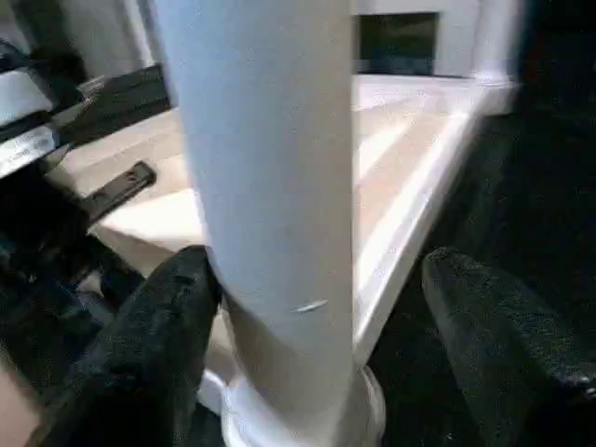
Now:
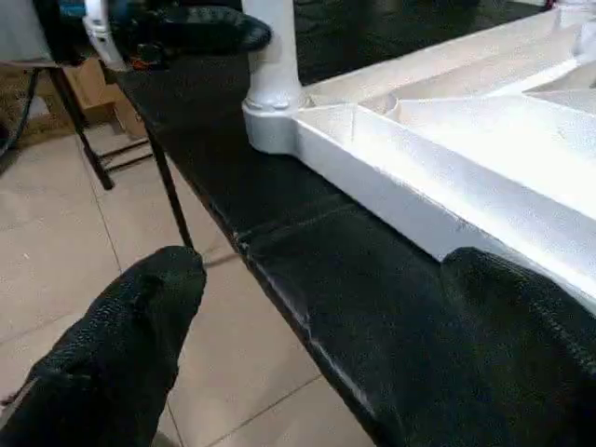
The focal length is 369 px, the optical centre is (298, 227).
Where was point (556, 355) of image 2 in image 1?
on the gripper
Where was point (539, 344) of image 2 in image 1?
on the gripper
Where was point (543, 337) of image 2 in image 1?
on the gripper
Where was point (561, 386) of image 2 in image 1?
on the gripper
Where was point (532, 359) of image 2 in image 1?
on the gripper
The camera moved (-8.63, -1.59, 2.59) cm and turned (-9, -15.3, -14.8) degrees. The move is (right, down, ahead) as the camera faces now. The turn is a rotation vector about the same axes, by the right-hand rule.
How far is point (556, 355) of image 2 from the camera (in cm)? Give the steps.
Same point in image 1: it moves with the camera, so can't triangulate
Depth: about 6.1 cm
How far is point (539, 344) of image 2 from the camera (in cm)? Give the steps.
Same point in image 1: it moves with the camera, so can't triangulate
Depth: about 6.5 cm
